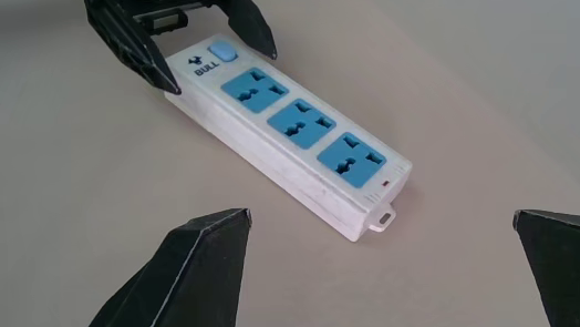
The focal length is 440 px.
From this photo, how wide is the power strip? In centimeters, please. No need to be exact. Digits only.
6
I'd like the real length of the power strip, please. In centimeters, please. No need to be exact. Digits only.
18
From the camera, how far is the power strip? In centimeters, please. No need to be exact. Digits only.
27
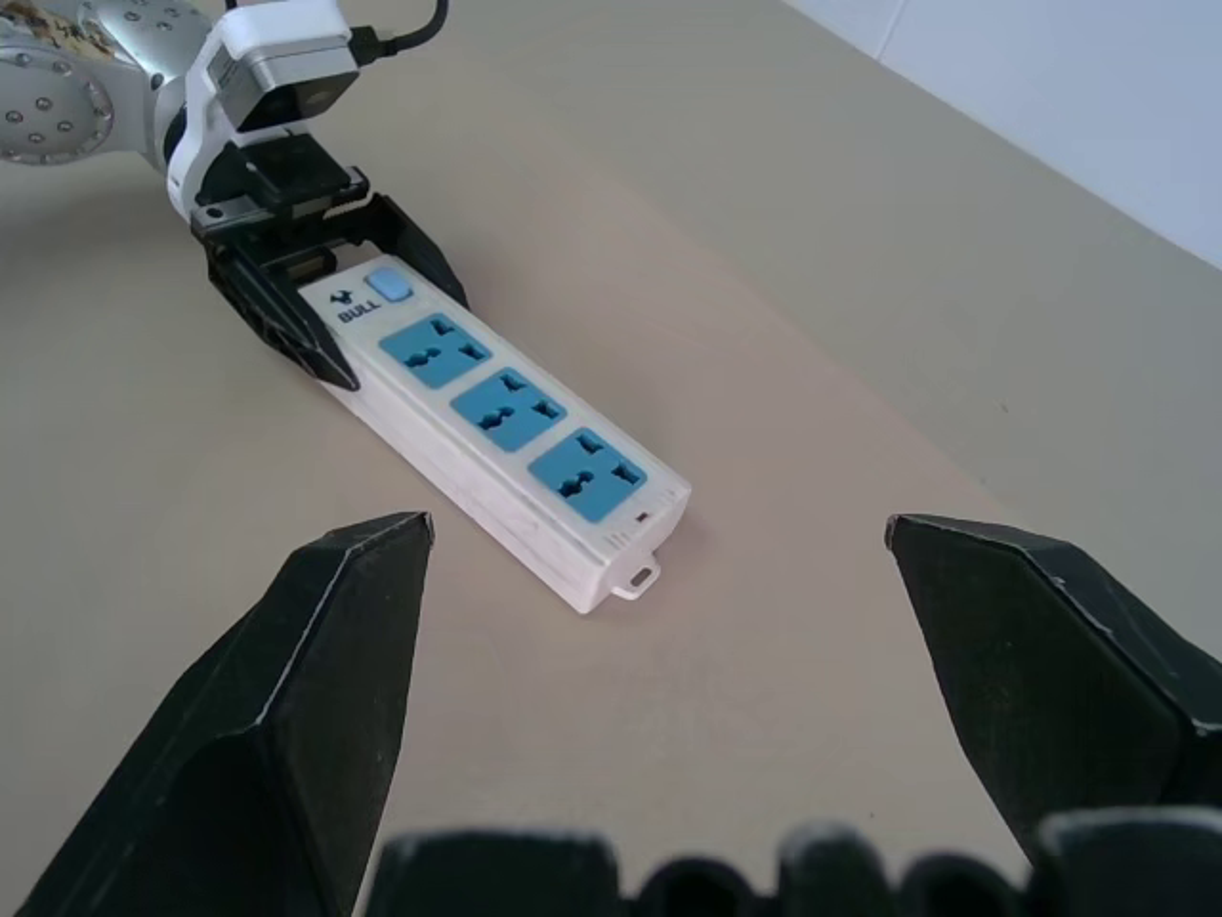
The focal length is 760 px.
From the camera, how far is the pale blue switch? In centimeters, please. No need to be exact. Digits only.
32
